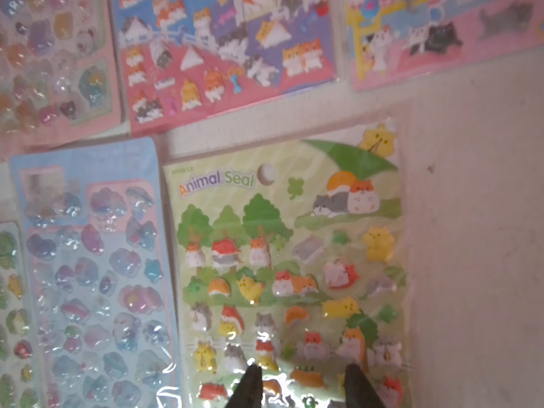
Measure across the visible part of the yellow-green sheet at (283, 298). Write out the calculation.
Physical size ≈ 10.0 cm
Edges: (177, 309), (407, 287)
Size in pixels = √((407 − 177)² + (309 − 287)²) = 231 px
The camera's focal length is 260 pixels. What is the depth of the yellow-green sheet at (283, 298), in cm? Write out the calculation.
Distance from the camera = focal length × physical size ÷ size in pixels = 260 × 10.0 ÷ 231 = 11.3 cm
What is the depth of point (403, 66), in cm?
8.9
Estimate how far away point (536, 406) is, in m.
0.085
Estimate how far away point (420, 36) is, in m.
0.087
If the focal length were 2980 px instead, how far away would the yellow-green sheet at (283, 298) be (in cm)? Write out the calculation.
Distance from the camera = focal length × physical size ÷ size in pixels = 2980 × 10.0 ÷ 231 = 129.0 cm
